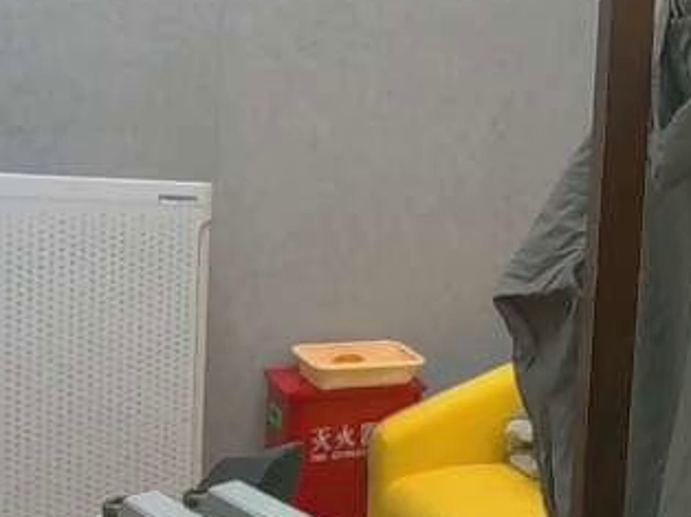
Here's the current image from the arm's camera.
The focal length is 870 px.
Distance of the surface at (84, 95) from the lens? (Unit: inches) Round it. The depth of the surface at (84, 95) is 78 in.
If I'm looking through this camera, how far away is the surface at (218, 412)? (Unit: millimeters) Seen from the camera, the surface at (218, 412) lies at a depth of 2147 mm.
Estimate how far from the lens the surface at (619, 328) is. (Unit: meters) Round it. The distance from the camera to the surface at (619, 328) is 0.68 m.
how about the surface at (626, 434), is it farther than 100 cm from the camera no
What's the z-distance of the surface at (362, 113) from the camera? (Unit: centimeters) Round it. From the lens, the surface at (362, 113) is about 221 cm away.
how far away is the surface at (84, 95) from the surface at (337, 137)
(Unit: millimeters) The distance from the surface at (337, 137) to the surface at (84, 95) is 590 mm.
